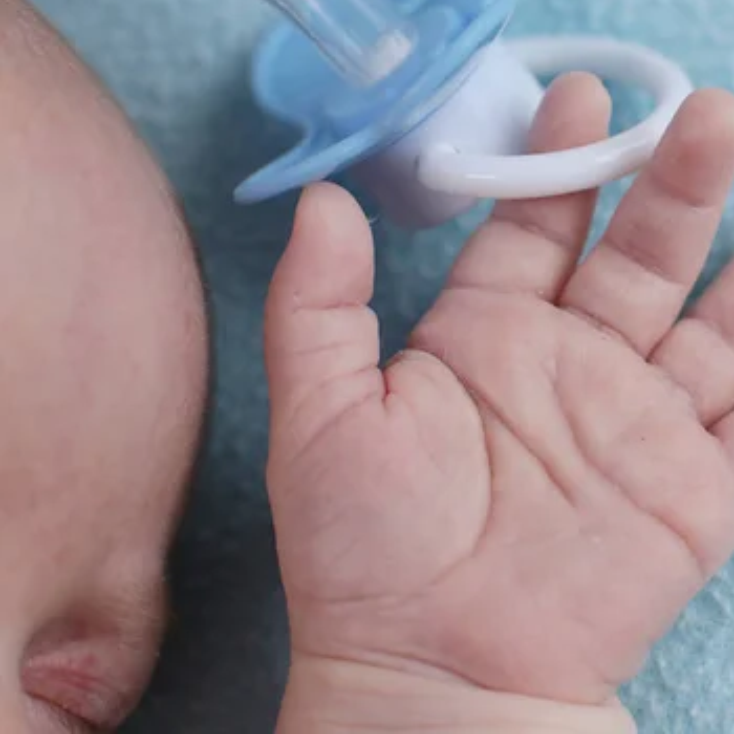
Q1. How far away does the white pacifier ring @ [569, 160] sit from the point where this was shot? No need to be exact. Tell me briefly.
A1. I'd say 22 centimeters.

